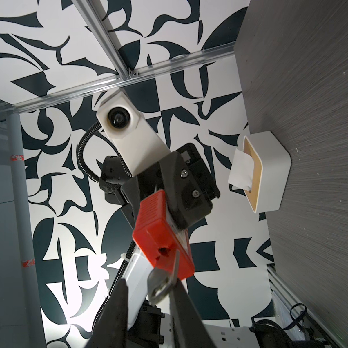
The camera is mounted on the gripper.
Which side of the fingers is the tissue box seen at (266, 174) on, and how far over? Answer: 27.3 centimetres to the right, more or less.
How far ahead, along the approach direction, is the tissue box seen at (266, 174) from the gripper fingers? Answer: About 33.2 centimetres along the axis.
